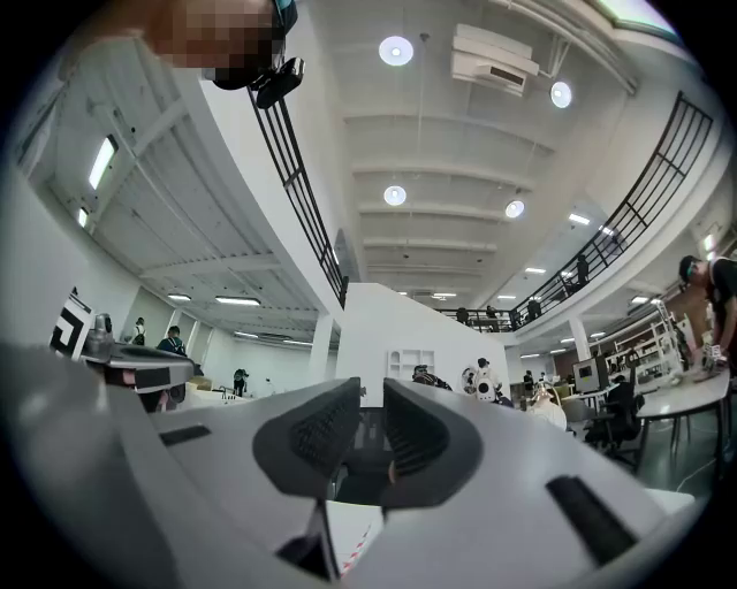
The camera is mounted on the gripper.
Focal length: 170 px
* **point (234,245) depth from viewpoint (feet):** 7.1
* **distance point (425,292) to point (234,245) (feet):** 31.3
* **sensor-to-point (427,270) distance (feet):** 28.4
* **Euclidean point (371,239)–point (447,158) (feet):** 14.0
